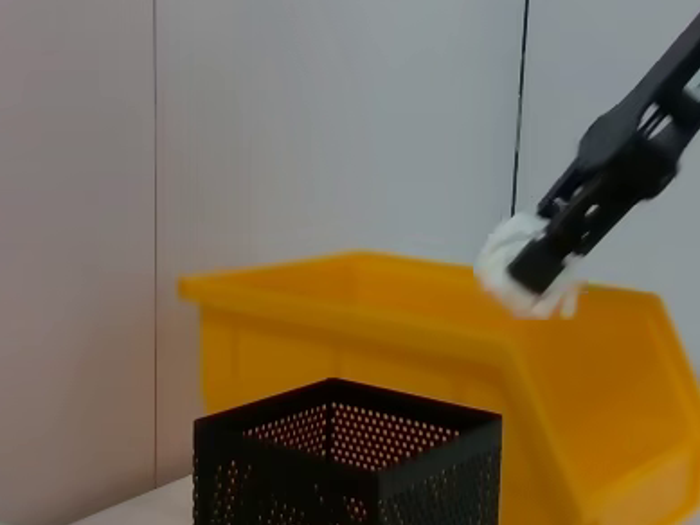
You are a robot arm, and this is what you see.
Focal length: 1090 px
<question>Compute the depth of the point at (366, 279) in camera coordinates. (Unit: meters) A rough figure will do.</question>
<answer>Approximately 0.60 m</answer>
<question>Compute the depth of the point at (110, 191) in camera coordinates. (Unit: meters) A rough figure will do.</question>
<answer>Approximately 0.54 m</answer>
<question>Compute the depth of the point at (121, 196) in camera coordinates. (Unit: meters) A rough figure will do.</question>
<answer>Approximately 0.55 m</answer>
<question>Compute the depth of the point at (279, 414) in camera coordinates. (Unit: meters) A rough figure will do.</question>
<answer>Approximately 0.37 m</answer>
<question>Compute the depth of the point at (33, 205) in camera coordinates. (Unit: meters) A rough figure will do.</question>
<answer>Approximately 0.50 m</answer>
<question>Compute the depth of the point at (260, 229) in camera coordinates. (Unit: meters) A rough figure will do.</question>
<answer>Approximately 0.64 m</answer>
